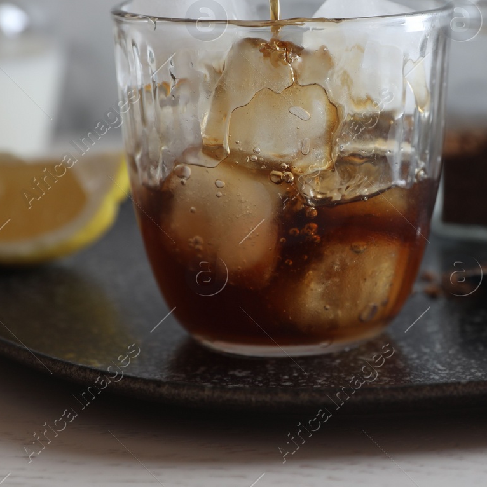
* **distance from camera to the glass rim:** 13.8 inches
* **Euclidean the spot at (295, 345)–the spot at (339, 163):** 1.8 inches
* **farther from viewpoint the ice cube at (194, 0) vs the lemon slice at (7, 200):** The lemon slice
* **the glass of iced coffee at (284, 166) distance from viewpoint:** 14.1 inches
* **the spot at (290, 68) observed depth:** 14.0 inches
